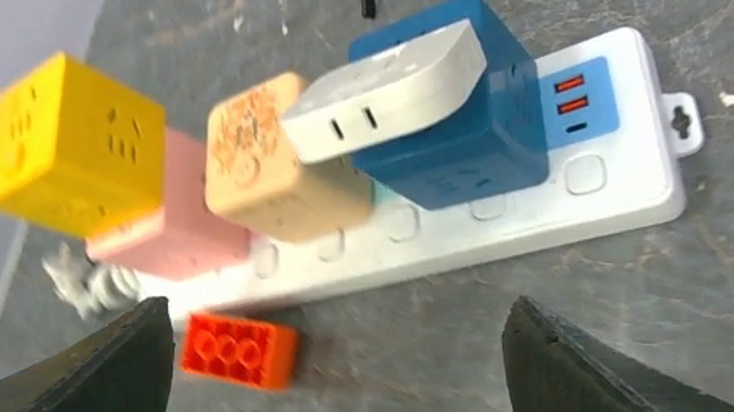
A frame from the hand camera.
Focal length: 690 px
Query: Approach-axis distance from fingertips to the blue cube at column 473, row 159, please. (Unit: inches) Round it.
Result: 4
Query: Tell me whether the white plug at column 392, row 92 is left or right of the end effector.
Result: right
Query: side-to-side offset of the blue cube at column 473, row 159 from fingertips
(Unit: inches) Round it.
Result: right 2
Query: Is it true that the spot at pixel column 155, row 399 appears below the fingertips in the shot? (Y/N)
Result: Y.
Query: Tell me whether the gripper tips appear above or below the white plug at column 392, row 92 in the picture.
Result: Below.
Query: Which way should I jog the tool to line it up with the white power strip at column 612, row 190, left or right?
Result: right
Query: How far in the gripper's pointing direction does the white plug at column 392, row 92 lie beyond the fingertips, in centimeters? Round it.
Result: 8
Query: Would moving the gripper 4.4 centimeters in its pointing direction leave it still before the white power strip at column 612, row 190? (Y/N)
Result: Y.
